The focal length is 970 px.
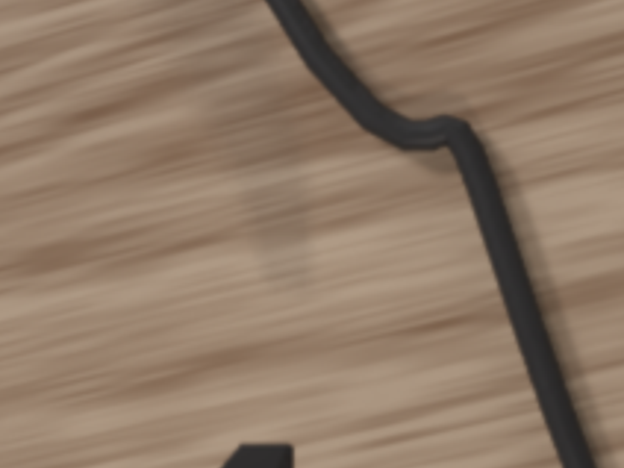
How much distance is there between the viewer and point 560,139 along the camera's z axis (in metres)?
0.183

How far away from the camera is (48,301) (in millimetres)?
211

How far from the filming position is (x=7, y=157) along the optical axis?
0.214 metres

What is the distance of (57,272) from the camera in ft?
0.692

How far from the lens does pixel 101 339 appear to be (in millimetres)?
208
